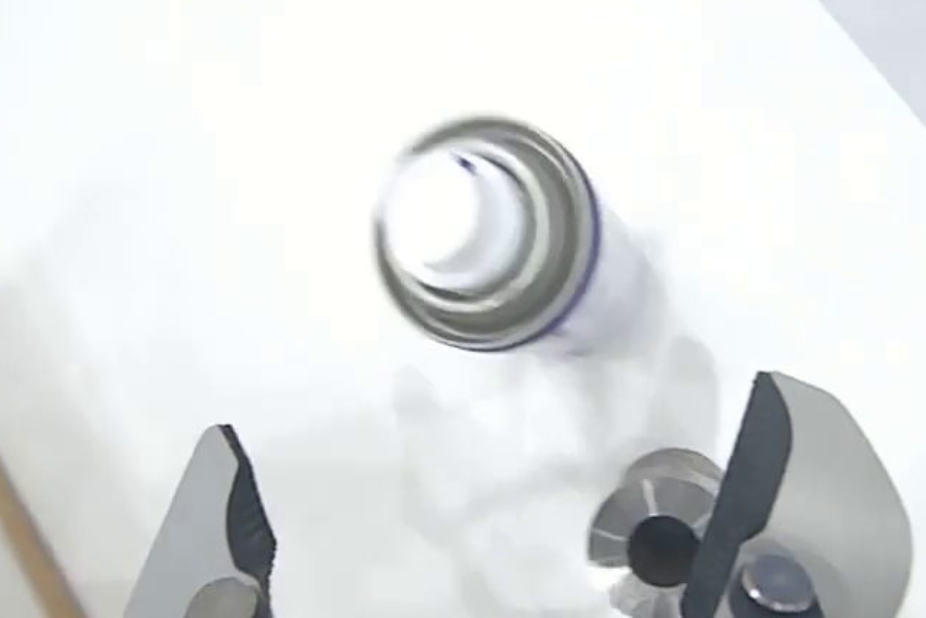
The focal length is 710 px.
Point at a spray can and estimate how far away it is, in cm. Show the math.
Position in the image: (489, 252)
Edge pixels: (506, 350), (510, 122)
Size in pixels = sqrt((510 - 506)**2 + (350 - 122)**2) = 228 px
True size ~ 4.2 cm
Distance = focal length * true size / size in pixels = 710 * 4.2 / 228 = 13.1 cm
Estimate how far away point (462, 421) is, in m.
0.239
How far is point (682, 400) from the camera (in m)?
0.218
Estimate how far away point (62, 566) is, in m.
0.291
